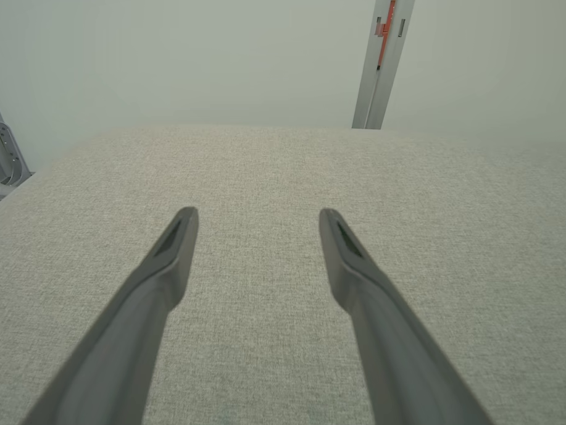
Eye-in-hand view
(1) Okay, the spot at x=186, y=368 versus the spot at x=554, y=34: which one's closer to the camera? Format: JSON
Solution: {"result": "spot at x=186, y=368"}
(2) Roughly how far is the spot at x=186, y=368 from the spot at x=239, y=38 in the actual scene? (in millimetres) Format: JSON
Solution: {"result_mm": 691}
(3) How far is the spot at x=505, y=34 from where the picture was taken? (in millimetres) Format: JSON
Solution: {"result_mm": 670}
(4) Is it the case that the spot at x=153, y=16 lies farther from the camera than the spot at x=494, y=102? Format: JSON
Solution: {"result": false}
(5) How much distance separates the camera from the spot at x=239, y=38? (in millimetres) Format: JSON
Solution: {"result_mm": 661}
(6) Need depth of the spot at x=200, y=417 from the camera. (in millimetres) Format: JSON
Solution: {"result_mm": 163}
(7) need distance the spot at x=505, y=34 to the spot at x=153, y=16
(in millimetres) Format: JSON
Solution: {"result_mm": 777}
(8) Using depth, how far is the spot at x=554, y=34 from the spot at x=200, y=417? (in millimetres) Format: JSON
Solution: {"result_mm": 954}
